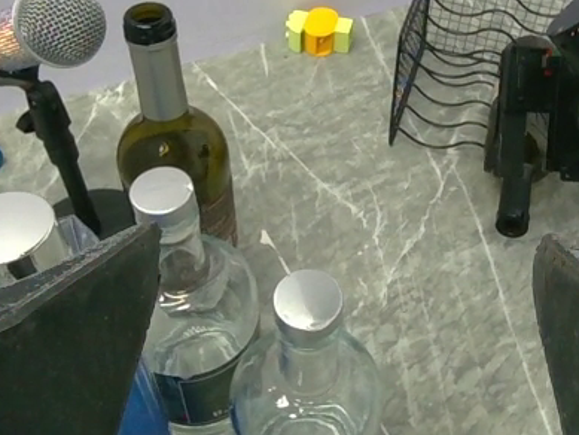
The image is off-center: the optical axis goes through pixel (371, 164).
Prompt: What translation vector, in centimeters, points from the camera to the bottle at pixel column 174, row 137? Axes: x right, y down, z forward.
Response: (-12.6, -1.8, 41.1)

